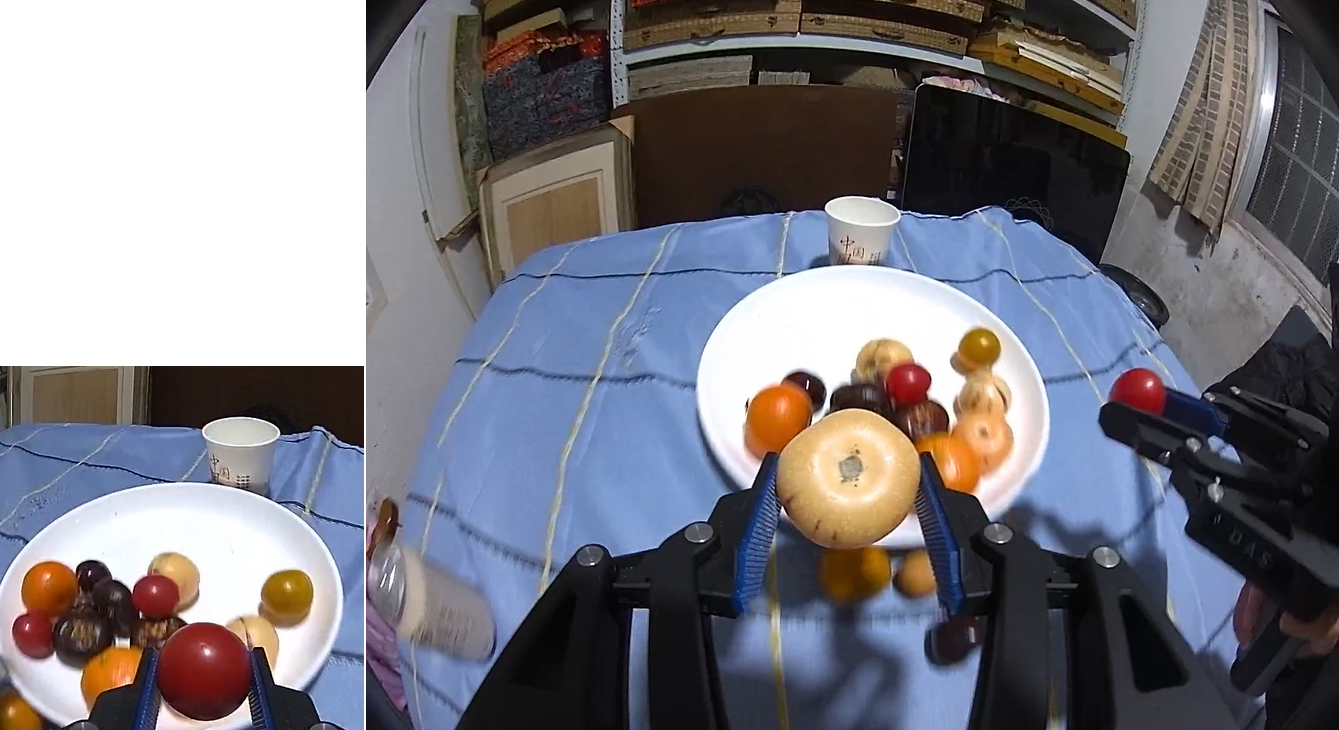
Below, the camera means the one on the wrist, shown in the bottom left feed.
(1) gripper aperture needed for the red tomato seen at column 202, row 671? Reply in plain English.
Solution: 2.7 centimetres, roughly.
